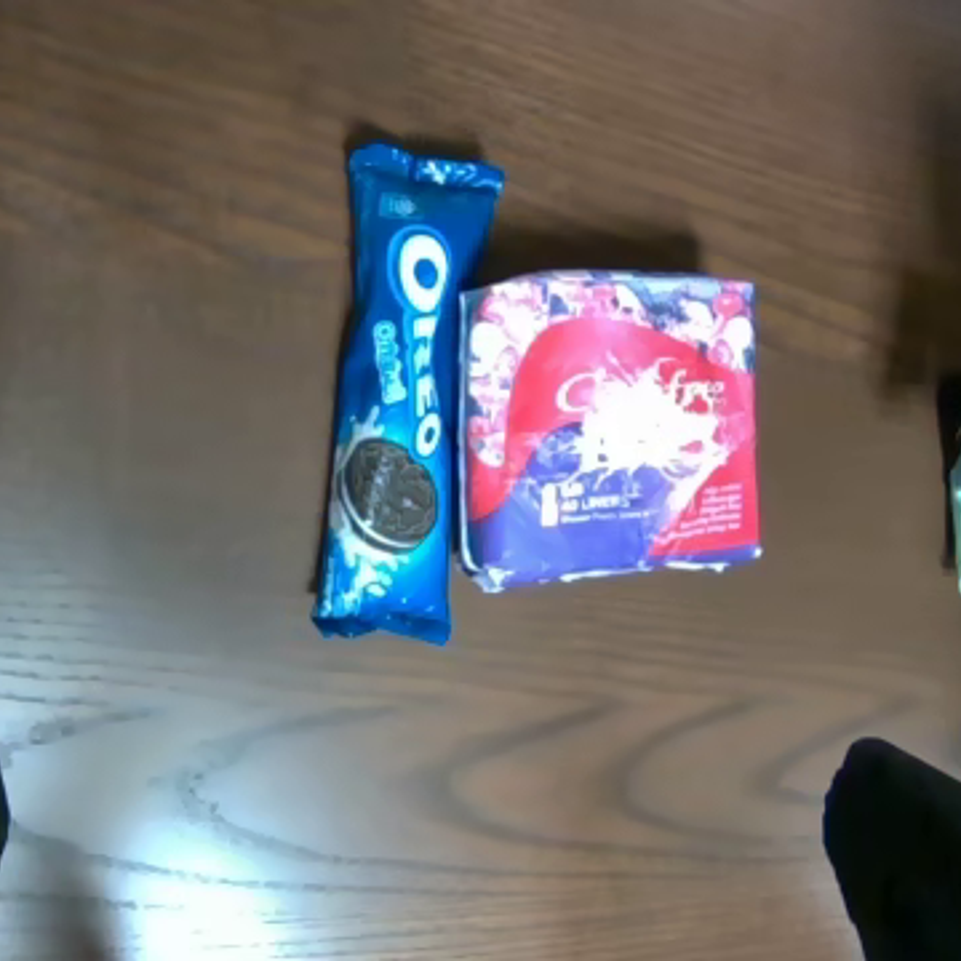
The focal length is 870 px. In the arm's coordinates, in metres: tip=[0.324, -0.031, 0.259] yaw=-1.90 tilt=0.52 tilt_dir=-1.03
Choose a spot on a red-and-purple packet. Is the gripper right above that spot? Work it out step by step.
Red-and-purple packet: pixel (607, 356)
Where the gripper would land: (176, 521)
Gap right in the image ≈ 0.158 m
Gap up in the image ≈ 0.067 m
Image right, in the arm's axes = (cos(yaw), sin(yaw)) = (cos(-1.90), sin(-1.90)) = (-0.323, -0.946)
Image up, in the arm's axes = (-sin(yaw), cos(yaw)) = (0.946, -0.323)
Move = gap right * image right + gap up * image up = 0.158 * (-0.323, -0.946) + 0.067 * (0.946, -0.323) = (0.012, -0.171) m
Goal = tip + move = (0.324, -0.031) + (0.012, -0.171) = (0.336, -0.202) m
Distance to move = sqrt(0.012^2 + (-0.171)^2) = 0.171 m
Lined up (within 0.02 m)? 0.171 >= 0.02, so no
